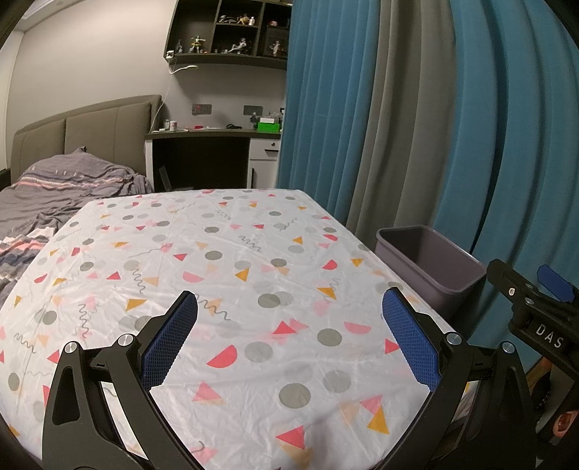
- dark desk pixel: (202, 155)
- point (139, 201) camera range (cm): 58.9
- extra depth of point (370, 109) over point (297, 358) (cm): 38.3
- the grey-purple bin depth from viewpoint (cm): 54.8
